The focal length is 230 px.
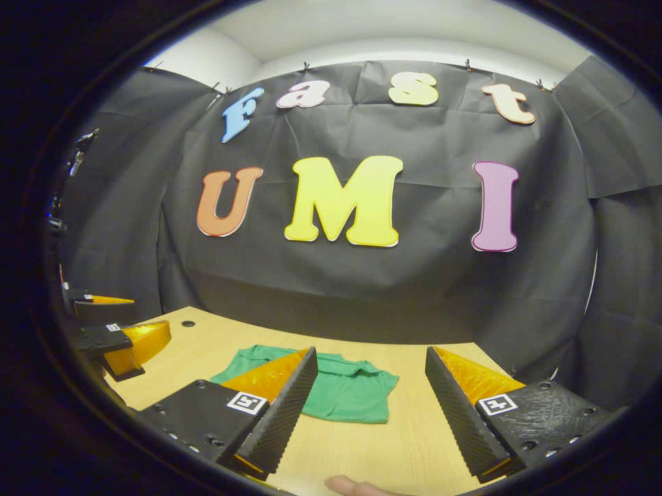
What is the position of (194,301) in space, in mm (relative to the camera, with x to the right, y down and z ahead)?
(-624, 252, 812)

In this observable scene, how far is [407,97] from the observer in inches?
25.68

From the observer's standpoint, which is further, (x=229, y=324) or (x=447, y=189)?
(x=229, y=324)

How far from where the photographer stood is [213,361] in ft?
1.506

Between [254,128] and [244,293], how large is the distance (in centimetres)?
78.7

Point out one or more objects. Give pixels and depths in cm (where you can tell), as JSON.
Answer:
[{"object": "worktop", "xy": [373, 447]}, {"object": "shirt", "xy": [345, 393], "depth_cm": 38.7}]

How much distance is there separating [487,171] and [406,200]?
10.89 inches

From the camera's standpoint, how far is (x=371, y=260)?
61.9 centimetres

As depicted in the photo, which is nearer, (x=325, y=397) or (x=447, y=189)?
(x=325, y=397)

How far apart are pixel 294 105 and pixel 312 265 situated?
78.8cm

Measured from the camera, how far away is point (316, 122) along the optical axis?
2.384ft

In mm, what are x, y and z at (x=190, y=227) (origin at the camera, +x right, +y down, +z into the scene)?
(-628, -103, 821)

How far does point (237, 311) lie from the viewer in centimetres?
74.4

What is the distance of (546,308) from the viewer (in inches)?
16.27

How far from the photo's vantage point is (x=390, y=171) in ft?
2.054

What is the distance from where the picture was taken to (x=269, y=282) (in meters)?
0.696

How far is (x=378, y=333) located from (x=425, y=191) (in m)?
0.521

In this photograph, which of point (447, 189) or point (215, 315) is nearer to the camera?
point (447, 189)
